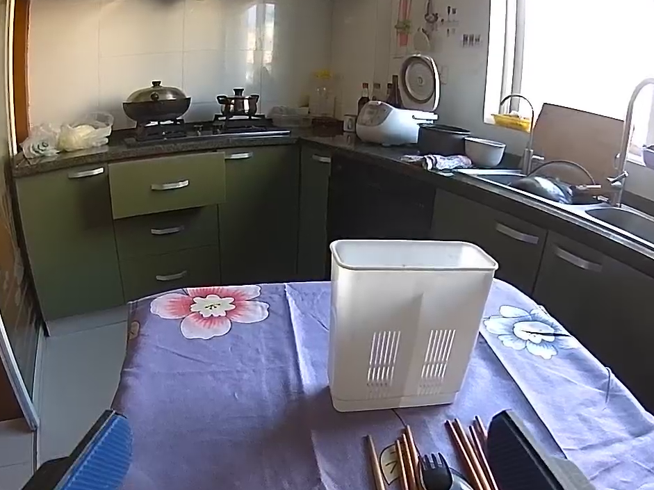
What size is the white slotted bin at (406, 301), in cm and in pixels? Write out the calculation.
Actual span: about 16.3 cm
Edge pixels: (411, 406), (414, 241)
Span in pixels = sqrt((414 - 411)^2 + (406 - 241)^2) = 165 px
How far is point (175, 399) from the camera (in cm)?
41.4
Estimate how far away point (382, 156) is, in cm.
140.8
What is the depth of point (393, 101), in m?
1.888
